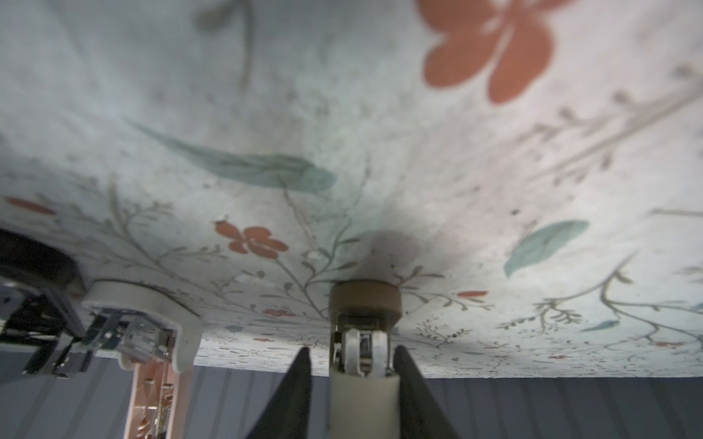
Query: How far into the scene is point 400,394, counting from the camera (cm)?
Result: 7.8 cm
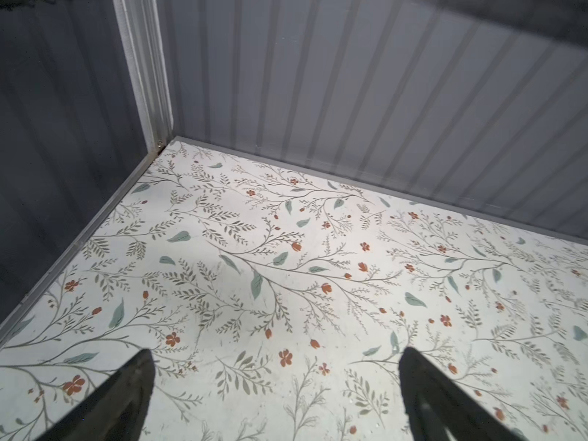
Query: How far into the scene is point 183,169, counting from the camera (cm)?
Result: 43.8 cm
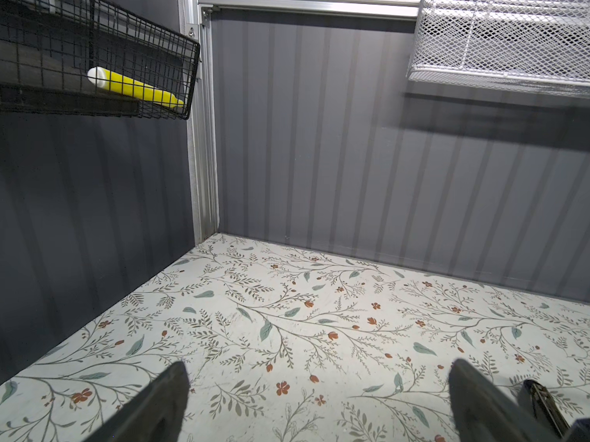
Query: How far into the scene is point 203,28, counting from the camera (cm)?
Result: 56.4 cm
